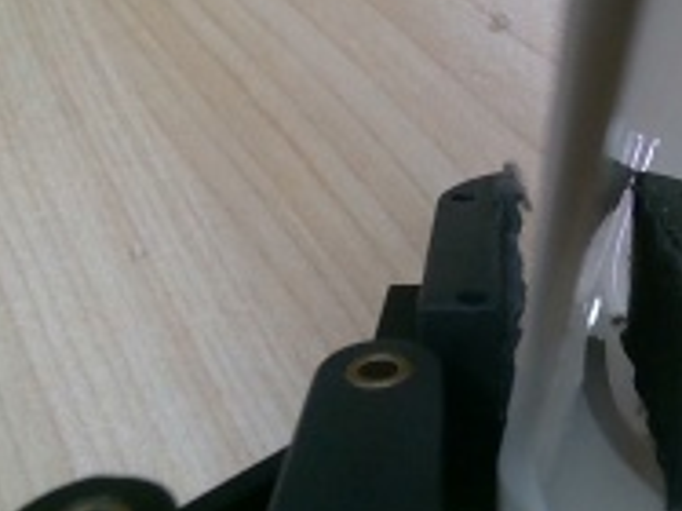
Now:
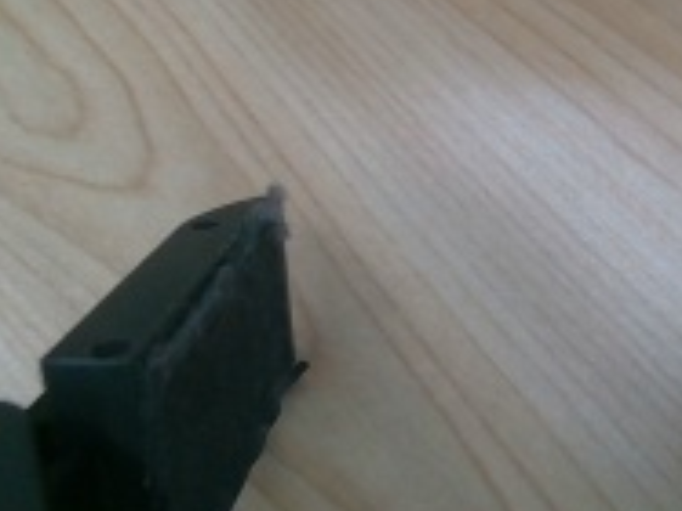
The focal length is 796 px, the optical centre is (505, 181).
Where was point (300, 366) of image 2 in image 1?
moved
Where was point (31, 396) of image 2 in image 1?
on the gripper
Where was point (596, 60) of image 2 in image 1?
out of view
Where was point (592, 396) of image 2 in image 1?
out of view
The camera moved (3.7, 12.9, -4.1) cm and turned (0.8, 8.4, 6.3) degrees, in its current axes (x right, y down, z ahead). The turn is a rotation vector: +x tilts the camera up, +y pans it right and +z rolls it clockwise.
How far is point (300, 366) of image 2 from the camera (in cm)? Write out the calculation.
Match in image 1: it moved, so can't triangulate
Depth by eye ≈ 10.3 cm
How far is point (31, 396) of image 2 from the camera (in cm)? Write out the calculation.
Match in image 1: it moves with the camera, so can't triangulate
Depth by eye ≈ 9.8 cm
